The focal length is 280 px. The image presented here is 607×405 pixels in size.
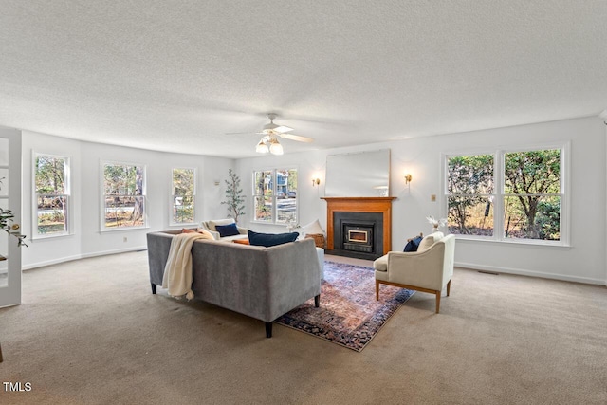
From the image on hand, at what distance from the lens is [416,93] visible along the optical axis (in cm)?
326

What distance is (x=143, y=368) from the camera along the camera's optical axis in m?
2.21

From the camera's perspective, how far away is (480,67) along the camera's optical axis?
261 centimetres

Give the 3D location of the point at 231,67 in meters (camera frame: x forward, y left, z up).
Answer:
(2.61, 0.67, 1.25)

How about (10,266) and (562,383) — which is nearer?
(562,383)

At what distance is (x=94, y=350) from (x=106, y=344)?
0.34 ft

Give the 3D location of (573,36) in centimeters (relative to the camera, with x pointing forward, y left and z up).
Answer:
(212, -203, 125)

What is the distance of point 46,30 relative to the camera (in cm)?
202

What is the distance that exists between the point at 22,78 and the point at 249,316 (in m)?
3.29

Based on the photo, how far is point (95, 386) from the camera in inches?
79.0

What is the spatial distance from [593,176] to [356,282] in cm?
393

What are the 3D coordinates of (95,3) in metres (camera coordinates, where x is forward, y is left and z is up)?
(1.74, 1.29, 1.23)

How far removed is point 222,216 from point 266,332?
6384 millimetres

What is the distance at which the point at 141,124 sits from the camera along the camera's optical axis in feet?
15.1

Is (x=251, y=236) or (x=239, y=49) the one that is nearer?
(x=239, y=49)

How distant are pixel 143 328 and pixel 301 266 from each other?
172 centimetres

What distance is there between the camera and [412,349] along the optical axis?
8.14ft

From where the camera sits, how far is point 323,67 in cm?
259

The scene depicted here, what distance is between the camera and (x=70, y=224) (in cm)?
575

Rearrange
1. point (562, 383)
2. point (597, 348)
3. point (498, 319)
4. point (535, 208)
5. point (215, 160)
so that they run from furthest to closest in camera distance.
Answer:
point (215, 160) → point (535, 208) → point (498, 319) → point (597, 348) → point (562, 383)

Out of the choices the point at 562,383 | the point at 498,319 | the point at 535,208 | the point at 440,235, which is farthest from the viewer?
the point at 535,208

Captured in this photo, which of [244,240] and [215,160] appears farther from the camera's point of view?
[215,160]

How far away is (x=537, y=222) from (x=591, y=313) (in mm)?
1911
